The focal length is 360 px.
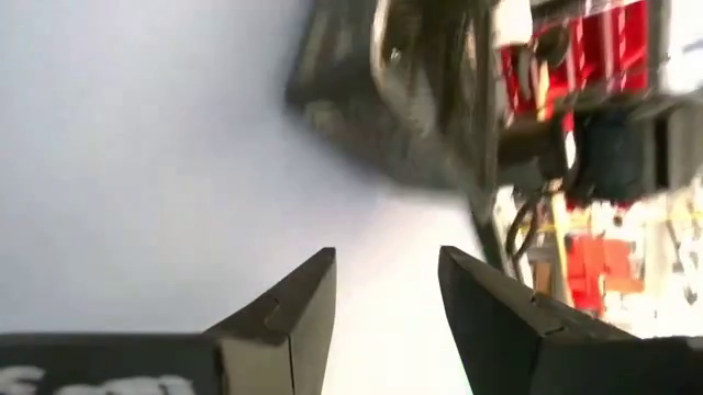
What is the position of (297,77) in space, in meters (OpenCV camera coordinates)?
(-0.022, -0.050, 0.143)

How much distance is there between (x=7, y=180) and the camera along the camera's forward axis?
70 millimetres

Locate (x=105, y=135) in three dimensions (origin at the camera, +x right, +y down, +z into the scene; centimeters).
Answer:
(-6.0, -1.6, 8.5)

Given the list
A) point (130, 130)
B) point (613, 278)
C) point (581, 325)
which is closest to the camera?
point (581, 325)

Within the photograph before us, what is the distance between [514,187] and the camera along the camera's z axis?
1.014 ft

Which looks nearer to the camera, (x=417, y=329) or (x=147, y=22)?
(x=147, y=22)

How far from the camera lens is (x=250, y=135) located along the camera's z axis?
0.122 meters

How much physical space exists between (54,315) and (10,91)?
0.047 m

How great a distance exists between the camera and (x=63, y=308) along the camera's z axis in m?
0.076

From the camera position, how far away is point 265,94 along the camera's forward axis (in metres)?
0.129

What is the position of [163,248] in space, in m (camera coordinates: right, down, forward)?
(-0.051, 0.012, 0.095)

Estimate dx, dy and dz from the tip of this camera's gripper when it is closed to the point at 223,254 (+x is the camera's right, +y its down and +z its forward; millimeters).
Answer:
(-51, -2, 1)

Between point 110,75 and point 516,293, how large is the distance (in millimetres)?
107

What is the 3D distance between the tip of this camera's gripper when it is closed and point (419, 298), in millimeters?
131

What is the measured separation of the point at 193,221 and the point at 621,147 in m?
0.287

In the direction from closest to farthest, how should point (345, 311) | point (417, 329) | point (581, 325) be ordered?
point (581, 325) → point (345, 311) → point (417, 329)

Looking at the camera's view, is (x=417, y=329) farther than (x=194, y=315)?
Yes

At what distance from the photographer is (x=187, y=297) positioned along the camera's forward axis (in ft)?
0.326

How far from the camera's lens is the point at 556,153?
0.934ft

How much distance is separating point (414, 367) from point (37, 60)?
0.219 metres

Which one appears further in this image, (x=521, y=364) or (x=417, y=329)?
(x=417, y=329)

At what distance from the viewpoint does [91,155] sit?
8.2cm

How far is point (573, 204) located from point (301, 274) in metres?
0.282

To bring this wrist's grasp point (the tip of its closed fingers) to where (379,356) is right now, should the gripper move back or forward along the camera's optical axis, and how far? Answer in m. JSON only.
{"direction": "forward", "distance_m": 0.074}

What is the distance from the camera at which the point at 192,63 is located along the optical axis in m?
0.105

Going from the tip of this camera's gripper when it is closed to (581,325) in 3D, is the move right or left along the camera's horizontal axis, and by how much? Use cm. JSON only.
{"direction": "right", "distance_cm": 2.8}

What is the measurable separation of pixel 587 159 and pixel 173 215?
0.963ft
